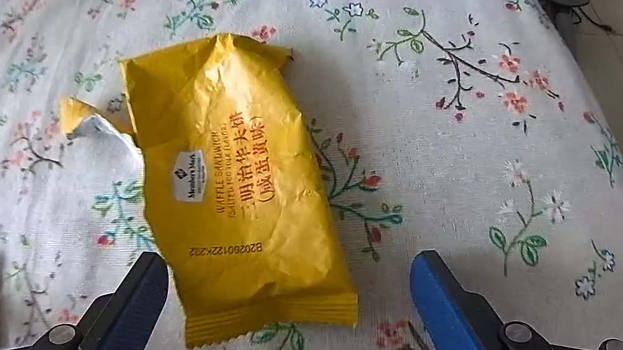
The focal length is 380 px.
> Before I do anything, I need to know how wide the yellow waffle-sandwich wrapper near [239, 180] is. [centimetres] Roughly is fine. Return JSON.
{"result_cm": 6}
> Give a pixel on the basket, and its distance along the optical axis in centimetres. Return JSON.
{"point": null, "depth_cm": null}
